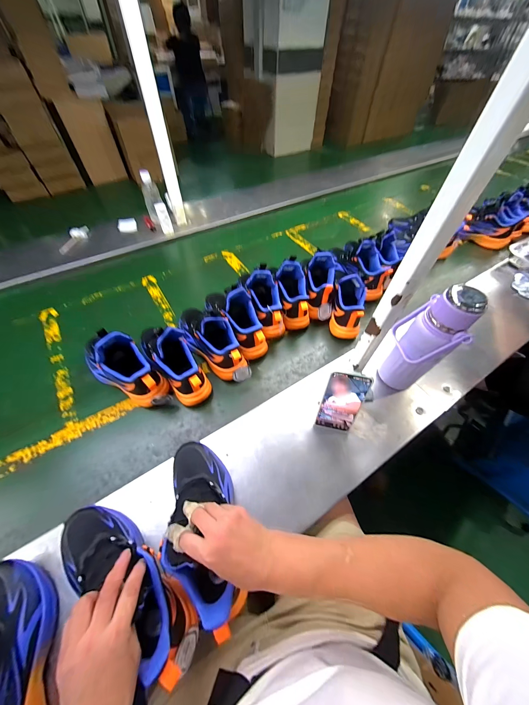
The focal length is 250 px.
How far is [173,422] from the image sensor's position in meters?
0.563

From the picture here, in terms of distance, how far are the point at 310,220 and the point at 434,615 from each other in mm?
1194

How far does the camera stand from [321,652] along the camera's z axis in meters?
0.298

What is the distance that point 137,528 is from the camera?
1.385 feet

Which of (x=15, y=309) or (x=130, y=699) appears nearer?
(x=130, y=699)

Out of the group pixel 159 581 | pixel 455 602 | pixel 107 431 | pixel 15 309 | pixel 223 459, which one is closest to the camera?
pixel 455 602

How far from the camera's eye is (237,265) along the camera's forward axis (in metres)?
0.909

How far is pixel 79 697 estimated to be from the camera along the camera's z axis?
234 mm

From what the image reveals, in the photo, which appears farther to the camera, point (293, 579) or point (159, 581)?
point (159, 581)

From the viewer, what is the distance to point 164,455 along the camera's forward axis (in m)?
0.522

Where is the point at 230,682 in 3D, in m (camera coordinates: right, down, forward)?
(-0.041, 0.405, 0.306)

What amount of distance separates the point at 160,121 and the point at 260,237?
46.7cm

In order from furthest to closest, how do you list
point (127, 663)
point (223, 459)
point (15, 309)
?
point (15, 309) > point (223, 459) > point (127, 663)

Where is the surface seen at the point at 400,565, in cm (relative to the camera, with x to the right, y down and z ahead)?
(13.9, 21.7, 25.4)

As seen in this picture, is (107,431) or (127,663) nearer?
(127,663)

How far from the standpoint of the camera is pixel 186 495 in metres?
0.386

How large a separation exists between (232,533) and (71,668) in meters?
0.188

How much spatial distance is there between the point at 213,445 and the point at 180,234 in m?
0.878

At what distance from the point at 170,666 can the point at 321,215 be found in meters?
1.333

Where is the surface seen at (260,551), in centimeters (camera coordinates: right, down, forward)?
(-0.5, 22.7, 28.4)

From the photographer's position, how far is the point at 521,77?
163mm

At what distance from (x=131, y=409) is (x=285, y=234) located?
34.27 inches

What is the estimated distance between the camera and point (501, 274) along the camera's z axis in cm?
89.9
